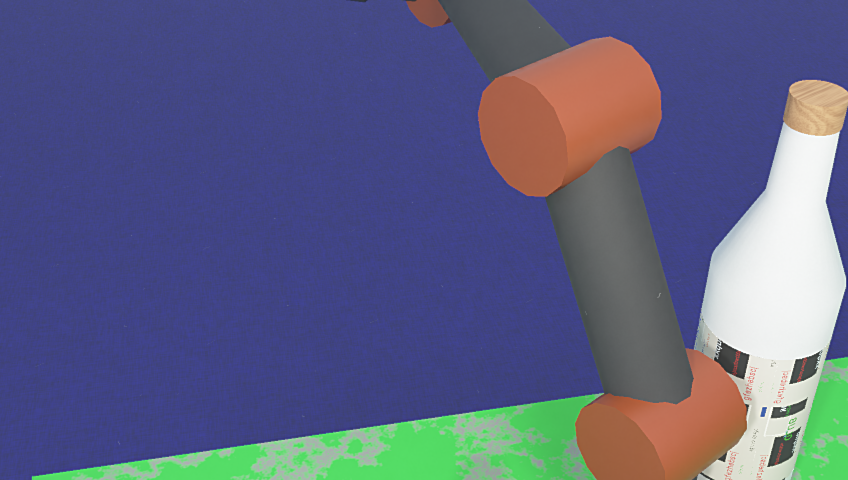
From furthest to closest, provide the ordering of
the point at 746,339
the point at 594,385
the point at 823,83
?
the point at 594,385, the point at 746,339, the point at 823,83

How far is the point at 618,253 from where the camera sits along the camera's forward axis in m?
0.543

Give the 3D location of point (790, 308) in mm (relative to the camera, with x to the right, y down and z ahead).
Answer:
(203, 38, 579)

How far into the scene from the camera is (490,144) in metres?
0.555

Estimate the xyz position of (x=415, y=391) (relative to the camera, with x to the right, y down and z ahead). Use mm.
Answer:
(-14, 258, 1783)

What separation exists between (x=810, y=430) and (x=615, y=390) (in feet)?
0.873

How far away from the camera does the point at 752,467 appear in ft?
2.139

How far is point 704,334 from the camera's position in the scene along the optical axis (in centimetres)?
63.1

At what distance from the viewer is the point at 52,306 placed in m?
1.978

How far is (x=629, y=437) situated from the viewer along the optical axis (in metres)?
0.558

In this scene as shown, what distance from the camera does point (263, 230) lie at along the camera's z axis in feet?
7.144

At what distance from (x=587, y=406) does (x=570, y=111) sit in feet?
0.556

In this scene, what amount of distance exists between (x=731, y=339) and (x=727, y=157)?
188.4cm

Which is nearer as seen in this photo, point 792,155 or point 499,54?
point 792,155

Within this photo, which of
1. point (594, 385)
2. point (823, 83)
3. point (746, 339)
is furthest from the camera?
point (594, 385)

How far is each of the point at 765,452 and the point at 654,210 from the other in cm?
161.9

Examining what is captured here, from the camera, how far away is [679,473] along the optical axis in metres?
0.556

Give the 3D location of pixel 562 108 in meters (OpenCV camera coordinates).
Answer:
(0.067, -0.064, 0.508)

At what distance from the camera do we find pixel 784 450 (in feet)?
2.127

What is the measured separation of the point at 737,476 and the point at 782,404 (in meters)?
0.065

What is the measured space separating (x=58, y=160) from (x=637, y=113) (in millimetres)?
2109

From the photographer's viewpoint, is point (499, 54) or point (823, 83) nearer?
point (823, 83)

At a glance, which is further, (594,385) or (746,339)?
(594,385)
